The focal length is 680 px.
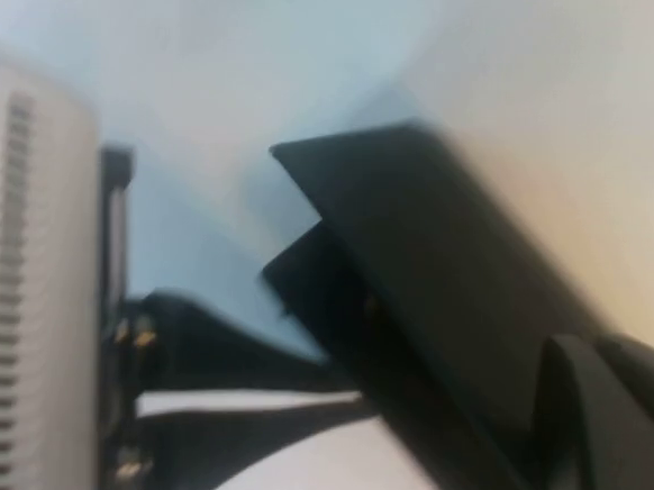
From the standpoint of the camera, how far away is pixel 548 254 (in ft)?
0.751

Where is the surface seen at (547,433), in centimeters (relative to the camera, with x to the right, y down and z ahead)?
(3.5, 3.0, 10.9)

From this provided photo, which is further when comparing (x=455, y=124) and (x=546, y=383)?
(x=455, y=124)

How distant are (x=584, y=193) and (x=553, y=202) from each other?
0.010 m

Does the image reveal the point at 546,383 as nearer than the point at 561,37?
Yes

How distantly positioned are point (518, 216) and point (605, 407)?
0.153 meters

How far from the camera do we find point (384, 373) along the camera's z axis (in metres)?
0.206

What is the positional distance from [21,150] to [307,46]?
0.146 meters

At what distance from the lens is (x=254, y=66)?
10.29 inches

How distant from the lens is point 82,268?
13.2 centimetres

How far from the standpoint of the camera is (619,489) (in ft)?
0.211

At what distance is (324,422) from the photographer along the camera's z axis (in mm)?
221

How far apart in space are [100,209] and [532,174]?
14.8cm

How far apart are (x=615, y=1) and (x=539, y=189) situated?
0.202 feet

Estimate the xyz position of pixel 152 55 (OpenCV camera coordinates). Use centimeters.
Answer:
(-7.0, -7.6, 27.9)

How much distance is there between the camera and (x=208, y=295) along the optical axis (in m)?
0.276

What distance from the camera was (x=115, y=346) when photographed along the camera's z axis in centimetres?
17.3

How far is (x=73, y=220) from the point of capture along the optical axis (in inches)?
5.15

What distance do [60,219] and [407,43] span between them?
0.494 feet

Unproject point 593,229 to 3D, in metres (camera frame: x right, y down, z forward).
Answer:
(0.087, -0.005, 0.224)

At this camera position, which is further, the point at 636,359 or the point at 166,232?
the point at 166,232
